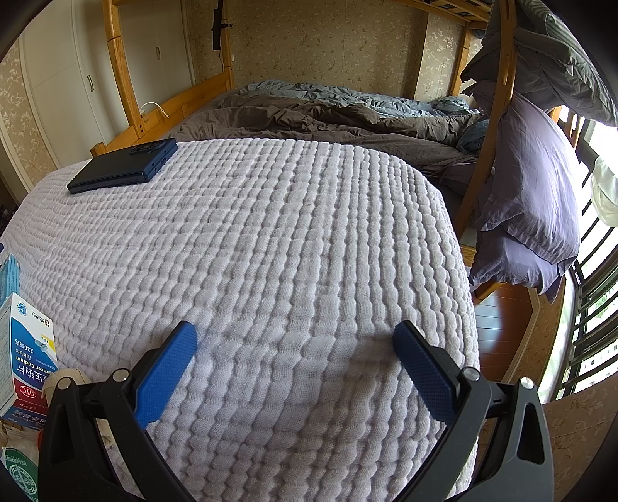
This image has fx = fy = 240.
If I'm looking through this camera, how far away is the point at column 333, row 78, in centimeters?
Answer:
roughly 172.5 cm
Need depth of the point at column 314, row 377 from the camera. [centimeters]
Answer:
roughly 9.8 cm
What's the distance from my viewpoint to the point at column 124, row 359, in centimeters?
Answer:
roughly 9.8 cm
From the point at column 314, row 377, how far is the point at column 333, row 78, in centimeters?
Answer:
roughly 240.7 cm
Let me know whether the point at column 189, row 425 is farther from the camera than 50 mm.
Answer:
yes
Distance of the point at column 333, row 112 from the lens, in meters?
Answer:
roughly 1.062 m
